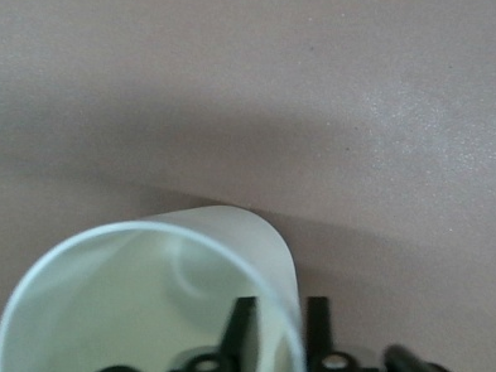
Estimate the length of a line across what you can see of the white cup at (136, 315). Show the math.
Physical size ≈ 7.2 cm
Edges: (8, 302), (299, 333)
Apparent size = √((299 − 8)² + (333 − 302)²) = 293 px
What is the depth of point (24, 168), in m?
0.20
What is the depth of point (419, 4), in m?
0.19
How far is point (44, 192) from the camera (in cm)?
19.5
